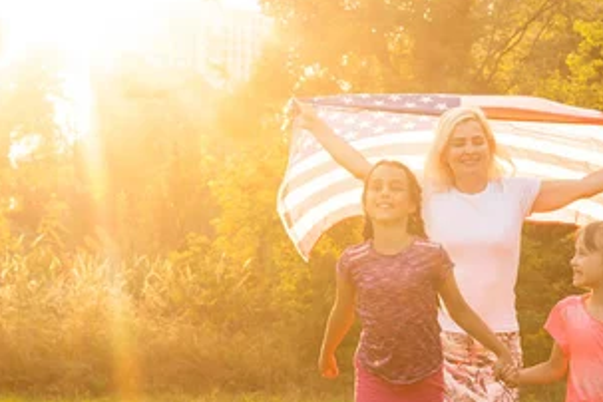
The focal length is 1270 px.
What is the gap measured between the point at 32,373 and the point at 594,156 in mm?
13574

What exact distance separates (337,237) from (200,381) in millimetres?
3904

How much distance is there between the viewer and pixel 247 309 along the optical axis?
23617 millimetres

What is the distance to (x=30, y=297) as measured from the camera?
70.8ft

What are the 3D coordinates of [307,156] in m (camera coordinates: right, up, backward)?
(0.04, 0.30, -8.50)

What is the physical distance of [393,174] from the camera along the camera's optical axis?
6.28 metres

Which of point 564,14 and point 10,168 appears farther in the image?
point 10,168

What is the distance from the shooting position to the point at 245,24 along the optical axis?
2537 centimetres

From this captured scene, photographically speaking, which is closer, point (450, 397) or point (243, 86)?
point (450, 397)

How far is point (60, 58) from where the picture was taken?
4685 cm

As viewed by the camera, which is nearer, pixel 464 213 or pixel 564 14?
pixel 464 213

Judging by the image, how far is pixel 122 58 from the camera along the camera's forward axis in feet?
182

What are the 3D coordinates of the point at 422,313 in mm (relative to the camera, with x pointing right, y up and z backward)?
(580, -537, -6054)

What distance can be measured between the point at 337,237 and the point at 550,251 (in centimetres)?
457

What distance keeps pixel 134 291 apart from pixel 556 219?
17.3 m

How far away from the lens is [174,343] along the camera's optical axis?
69.2ft

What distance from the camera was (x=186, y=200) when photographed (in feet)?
181

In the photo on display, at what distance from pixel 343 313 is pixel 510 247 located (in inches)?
37.0

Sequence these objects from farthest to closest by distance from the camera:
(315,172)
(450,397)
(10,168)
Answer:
(10,168) → (315,172) → (450,397)

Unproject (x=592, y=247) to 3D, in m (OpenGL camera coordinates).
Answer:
(1.35, -0.22, -5.88)

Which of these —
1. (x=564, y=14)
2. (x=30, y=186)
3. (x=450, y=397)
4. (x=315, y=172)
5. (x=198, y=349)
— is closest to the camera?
(x=450, y=397)

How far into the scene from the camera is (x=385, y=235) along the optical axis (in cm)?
626

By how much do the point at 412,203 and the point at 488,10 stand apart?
19340 mm
